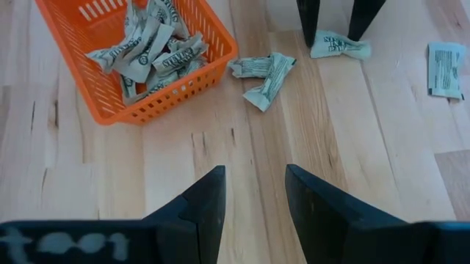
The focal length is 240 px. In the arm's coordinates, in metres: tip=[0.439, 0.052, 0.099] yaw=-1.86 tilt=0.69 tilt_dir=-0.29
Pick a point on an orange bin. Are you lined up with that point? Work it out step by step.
Orange bin: at (85, 21)
Going straight down, the gripper lands at: (248, 196)
Gap right in the picture ~ -0.161 m
Gap up in the picture ~ 0.167 m
Picture right, in the arm's axes = (cos(yaw), sin(yaw)) = (cos(-1.86), sin(-1.86)) = (-0.285, -0.958)
Picture up, in the arm's axes = (-sin(yaw), cos(yaw)) = (0.958, -0.285)
Move = gap right * picture right + gap up * picture up = -0.161 * (-0.285, -0.958) + 0.167 * (0.958, -0.285) = (0.206, 0.107) m
Target = tip + move = (0.439, 0.052) + (0.206, 0.107) = (0.645, 0.159) m
Distance to move = sqrt(0.206**2 + 0.107**2) = 0.232 m
Lined up (within 0.02 m)? 0.232 >= 0.02, so no
